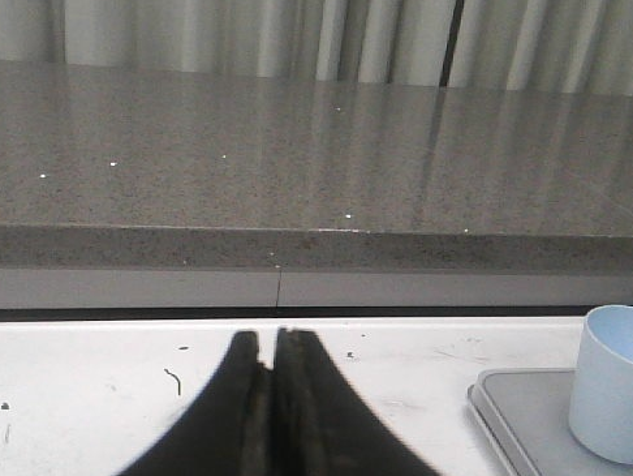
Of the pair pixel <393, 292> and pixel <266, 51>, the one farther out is pixel <266, 51>.
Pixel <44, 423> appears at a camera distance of 45.7 centimeters.
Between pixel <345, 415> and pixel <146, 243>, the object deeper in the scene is pixel <146, 243>.
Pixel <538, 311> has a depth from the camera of 67.1 centimeters.
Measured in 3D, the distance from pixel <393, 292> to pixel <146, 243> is 24.3 centimeters.
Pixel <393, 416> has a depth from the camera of 50.7 centimeters.
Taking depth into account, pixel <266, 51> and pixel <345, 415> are 111.8 centimeters apart.
